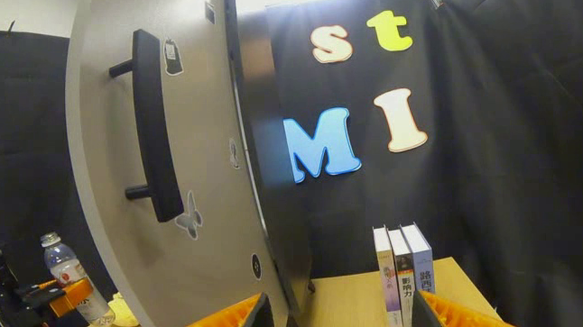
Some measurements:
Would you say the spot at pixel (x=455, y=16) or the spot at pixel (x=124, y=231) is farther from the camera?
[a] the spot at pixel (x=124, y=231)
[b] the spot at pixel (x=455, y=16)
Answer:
[b]
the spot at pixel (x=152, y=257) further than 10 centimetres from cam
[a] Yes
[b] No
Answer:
[a]
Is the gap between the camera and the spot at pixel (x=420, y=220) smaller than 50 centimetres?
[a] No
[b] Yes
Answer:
[a]
